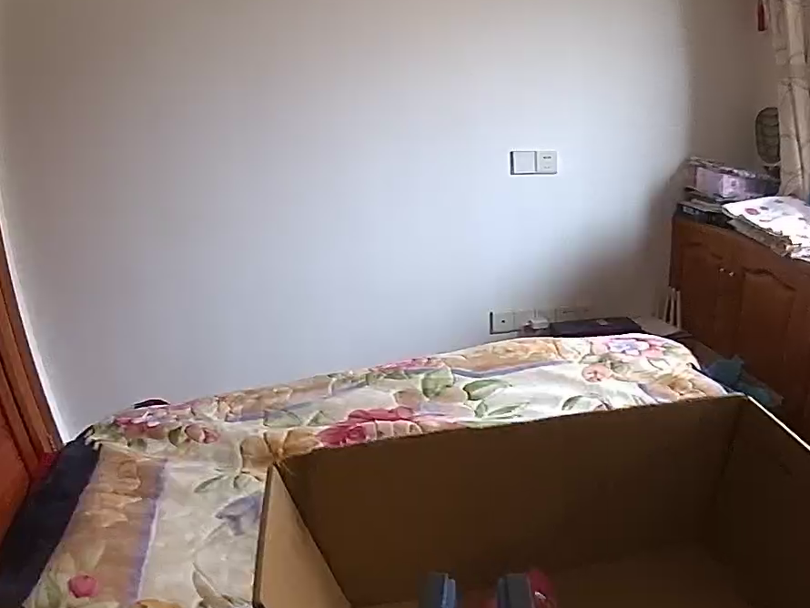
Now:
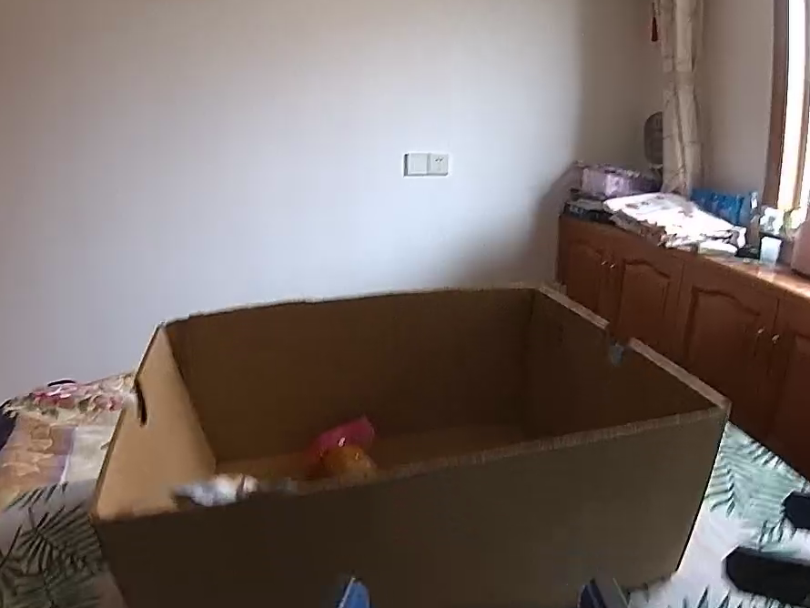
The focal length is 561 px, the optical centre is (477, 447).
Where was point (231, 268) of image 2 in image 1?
[329, 273]
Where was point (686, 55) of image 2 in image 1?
[798, 48]
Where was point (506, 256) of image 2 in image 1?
[621, 257]
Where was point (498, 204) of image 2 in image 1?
[609, 204]
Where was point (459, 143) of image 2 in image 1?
[567, 139]
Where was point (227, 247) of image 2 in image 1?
[325, 251]
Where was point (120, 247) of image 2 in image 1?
[209, 253]
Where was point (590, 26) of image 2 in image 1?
[694, 15]
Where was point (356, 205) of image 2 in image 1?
[460, 206]
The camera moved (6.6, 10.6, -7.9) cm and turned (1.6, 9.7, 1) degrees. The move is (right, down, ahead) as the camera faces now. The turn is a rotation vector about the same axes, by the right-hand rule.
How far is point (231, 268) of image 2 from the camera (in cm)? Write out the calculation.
In image 1: (329, 273)
Lens distortion: too large to triangulate
Depth by eye ≈ 177.9 cm
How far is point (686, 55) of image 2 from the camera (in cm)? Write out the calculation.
In image 1: (798, 48)
Lens distortion: too large to triangulate
Depth by eye ≈ 159.0 cm
